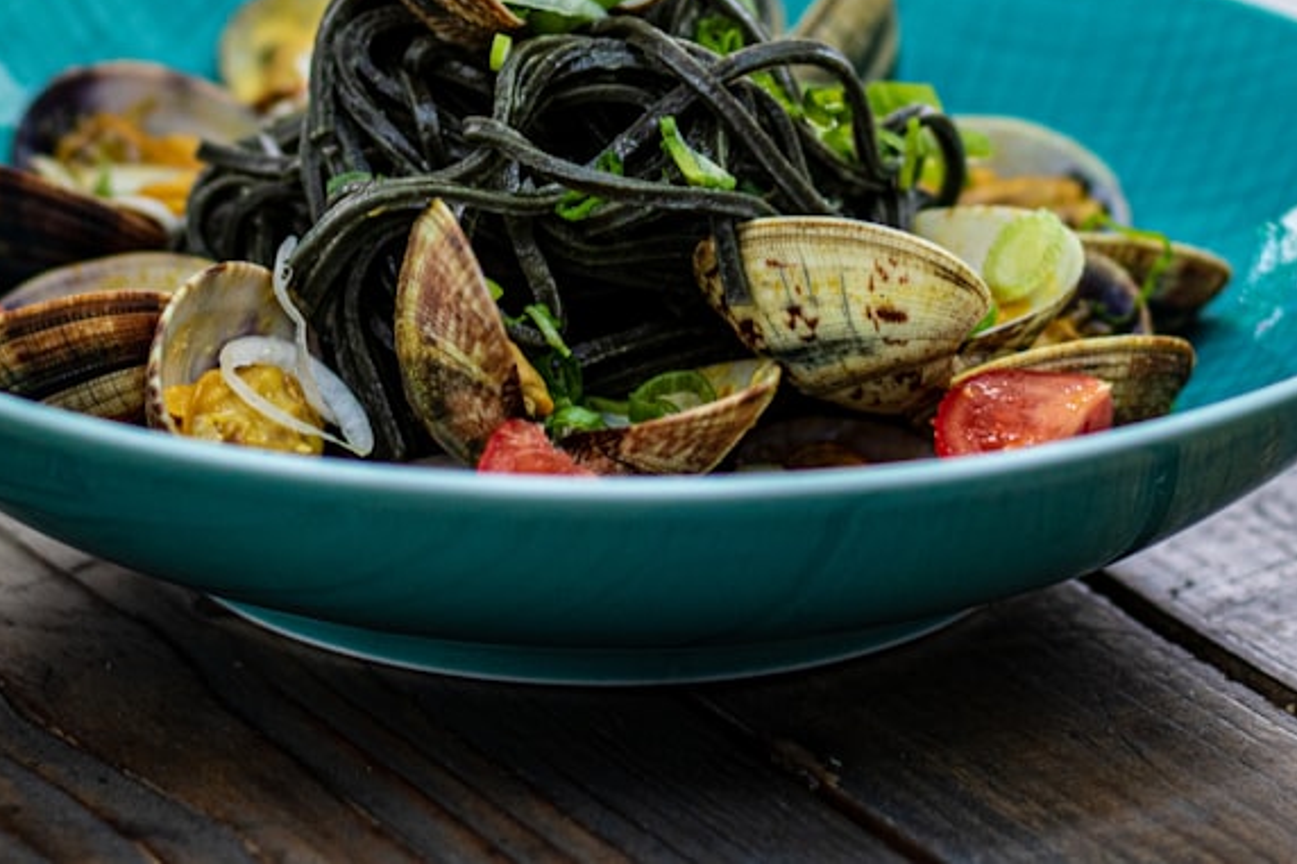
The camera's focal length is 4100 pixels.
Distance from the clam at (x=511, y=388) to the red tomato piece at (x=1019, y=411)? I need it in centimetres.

about 6.7cm

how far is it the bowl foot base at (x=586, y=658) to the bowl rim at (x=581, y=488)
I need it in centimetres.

about 6.1cm

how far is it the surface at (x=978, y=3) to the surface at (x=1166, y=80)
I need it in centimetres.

about 4.0cm

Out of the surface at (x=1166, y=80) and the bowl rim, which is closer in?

the bowl rim

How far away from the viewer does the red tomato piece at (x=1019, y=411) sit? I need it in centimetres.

about 53.7cm

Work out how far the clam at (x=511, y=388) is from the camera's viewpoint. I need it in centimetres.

about 53.0cm

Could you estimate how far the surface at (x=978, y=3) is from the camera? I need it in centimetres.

about 69.0cm

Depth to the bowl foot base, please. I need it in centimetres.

about 53.8cm

